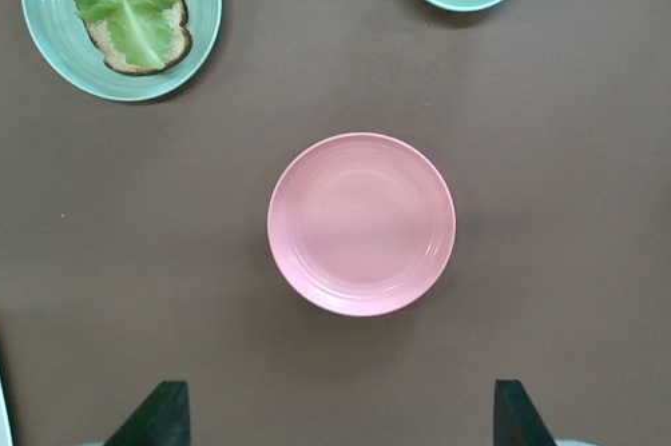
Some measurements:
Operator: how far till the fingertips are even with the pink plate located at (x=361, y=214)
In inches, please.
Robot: 16.0 inches.
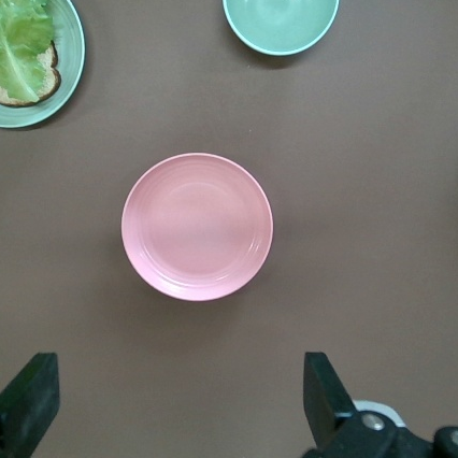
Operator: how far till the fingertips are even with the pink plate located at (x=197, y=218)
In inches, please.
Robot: 16.0 inches.
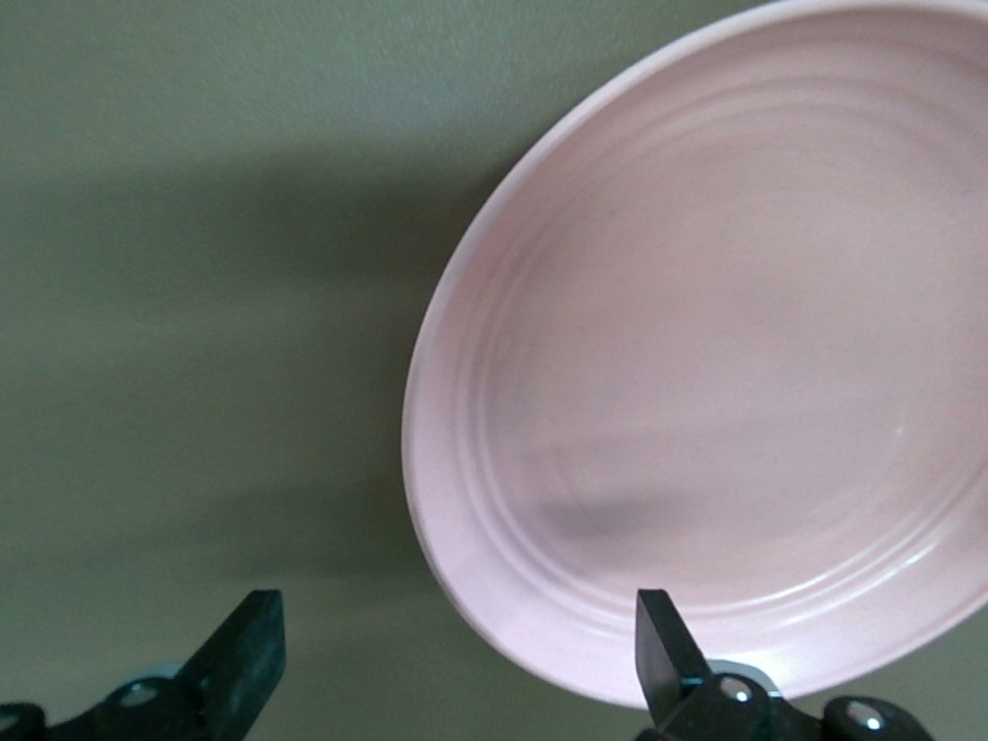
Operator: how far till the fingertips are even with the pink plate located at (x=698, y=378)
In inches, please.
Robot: 0.3 inches.
